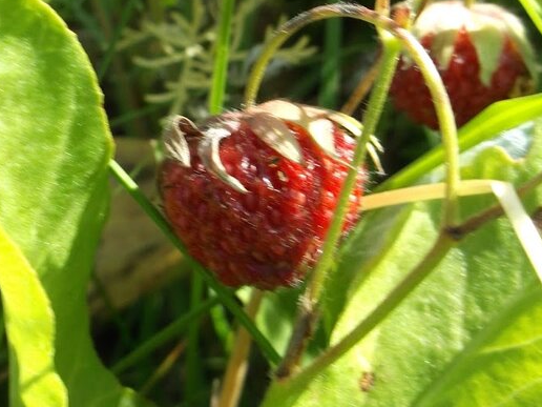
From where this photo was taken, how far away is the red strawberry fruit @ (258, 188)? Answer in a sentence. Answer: The red strawberry fruit @ (258, 188) sits 12.5 cm from the camera.
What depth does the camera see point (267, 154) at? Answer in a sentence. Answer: Measured from the camera, point (267, 154) is 12.6 cm away.
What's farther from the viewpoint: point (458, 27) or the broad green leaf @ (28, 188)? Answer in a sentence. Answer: Measured from the camera, the farther of point (458, 27) and the broad green leaf @ (28, 188) is point (458, 27).
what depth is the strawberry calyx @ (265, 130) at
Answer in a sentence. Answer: The camera is separated from the strawberry calyx @ (265, 130) by 12.6 cm.
